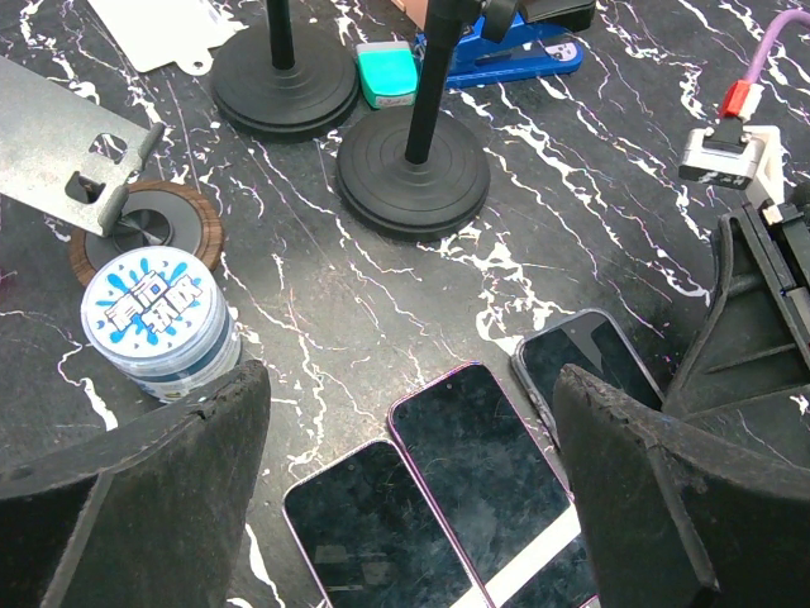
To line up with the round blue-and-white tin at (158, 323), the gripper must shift left.
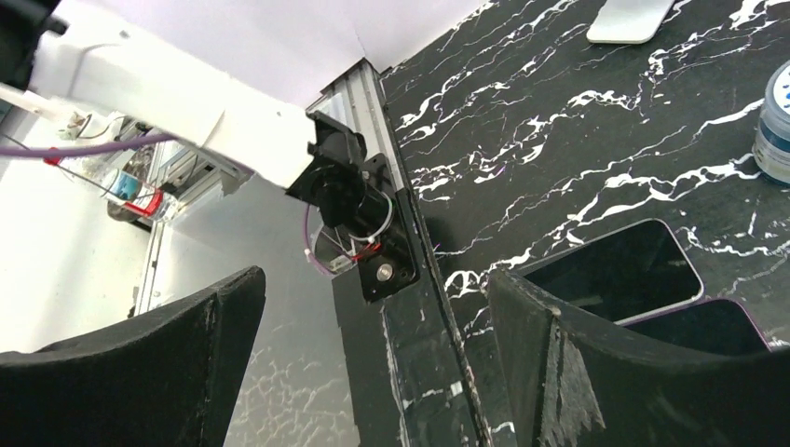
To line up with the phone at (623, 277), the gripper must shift right.
